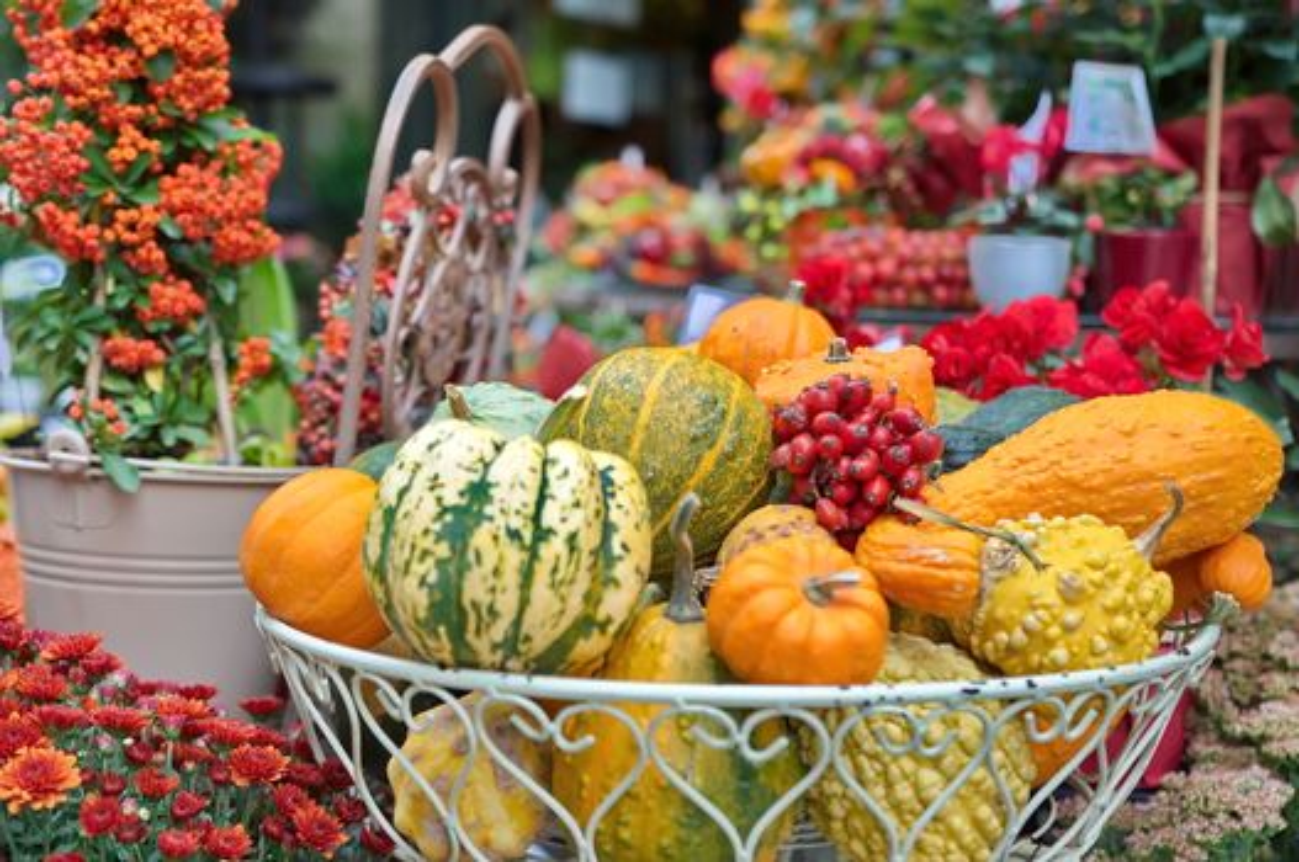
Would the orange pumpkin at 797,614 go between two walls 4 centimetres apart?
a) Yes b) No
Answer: b) No
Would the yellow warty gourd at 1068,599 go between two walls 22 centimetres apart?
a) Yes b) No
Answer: a) Yes
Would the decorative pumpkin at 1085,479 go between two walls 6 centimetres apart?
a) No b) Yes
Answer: a) No
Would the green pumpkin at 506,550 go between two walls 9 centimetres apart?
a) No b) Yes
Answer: a) No
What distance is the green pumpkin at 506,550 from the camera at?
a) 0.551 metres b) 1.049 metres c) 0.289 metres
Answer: b) 1.049 metres
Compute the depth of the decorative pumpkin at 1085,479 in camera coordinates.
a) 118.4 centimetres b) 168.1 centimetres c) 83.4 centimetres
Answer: a) 118.4 centimetres
